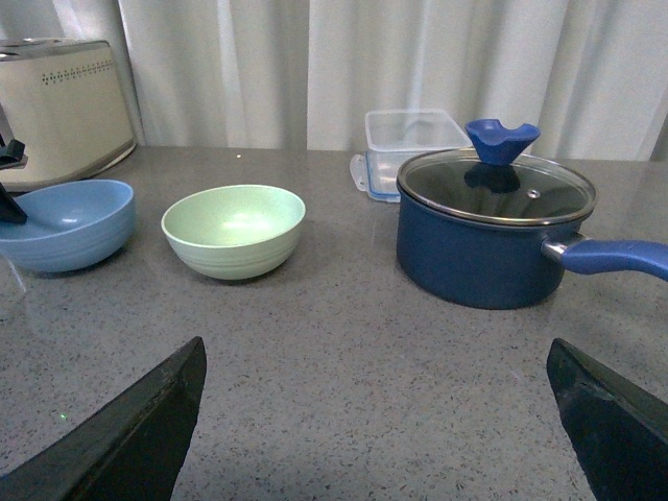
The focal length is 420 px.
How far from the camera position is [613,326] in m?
0.339

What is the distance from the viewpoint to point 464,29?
0.628m

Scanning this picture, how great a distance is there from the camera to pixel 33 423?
258mm

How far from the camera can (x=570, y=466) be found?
0.769 ft

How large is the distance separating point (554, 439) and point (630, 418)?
0.208 m

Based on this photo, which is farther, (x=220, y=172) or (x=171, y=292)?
(x=220, y=172)

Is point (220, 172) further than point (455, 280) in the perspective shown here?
Yes

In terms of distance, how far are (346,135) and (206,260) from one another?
464mm

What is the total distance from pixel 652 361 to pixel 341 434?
0.785 feet

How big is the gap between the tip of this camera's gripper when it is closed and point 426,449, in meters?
0.176

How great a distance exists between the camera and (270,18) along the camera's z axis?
25.57 inches

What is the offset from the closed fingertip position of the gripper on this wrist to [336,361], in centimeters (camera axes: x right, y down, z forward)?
(-0.6, 5.5, 20.3)

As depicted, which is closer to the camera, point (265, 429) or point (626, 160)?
point (265, 429)

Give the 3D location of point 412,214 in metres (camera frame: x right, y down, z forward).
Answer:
(0.067, -0.035, 0.359)

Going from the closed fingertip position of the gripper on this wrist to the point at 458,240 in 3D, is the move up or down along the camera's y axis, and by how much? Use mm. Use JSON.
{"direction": "up", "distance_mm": 34}

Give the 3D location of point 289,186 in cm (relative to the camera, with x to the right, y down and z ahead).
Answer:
(-6.5, -10.0, 60.2)

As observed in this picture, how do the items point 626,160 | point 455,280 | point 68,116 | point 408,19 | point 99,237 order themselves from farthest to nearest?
point 626,160 → point 408,19 → point 68,116 → point 99,237 → point 455,280

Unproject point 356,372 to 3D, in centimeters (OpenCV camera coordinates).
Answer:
(1.5, 8.3, 29.5)

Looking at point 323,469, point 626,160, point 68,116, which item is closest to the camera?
point 323,469

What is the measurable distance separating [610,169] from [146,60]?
0.782m

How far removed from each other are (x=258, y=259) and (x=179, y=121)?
50.3 cm

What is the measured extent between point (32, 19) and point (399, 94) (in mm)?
623

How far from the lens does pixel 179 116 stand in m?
0.735

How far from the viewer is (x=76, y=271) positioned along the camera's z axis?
406 mm

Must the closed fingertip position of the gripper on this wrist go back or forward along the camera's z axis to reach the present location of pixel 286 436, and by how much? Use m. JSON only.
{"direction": "forward", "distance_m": 0.150}

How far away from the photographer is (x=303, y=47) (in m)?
0.680

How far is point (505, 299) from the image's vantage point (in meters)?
0.346
